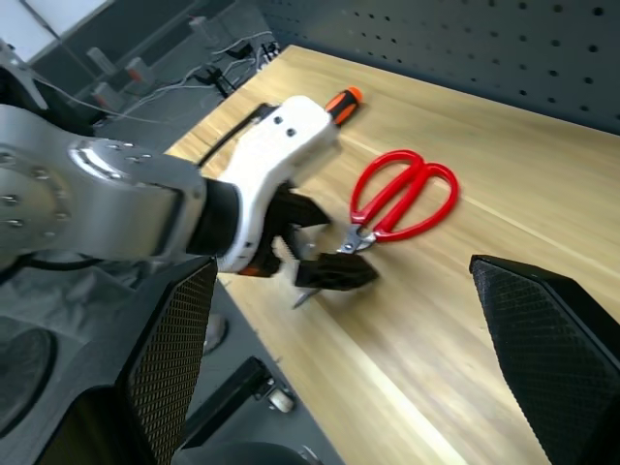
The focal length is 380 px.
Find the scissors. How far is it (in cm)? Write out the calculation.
Position in the image: (418, 171)
Edges: (350, 208), (456, 179)
Span in pixels = √((456 - 350)² + (208 - 179)²) = 110 px
Actual span ≈ 9.1 cm
Depth = focal length × actual span / span in pixels = 380 × 9.1 / 110 = 31.4 cm
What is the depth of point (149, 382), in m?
0.06
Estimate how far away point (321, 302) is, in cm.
30.6
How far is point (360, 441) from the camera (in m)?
0.23
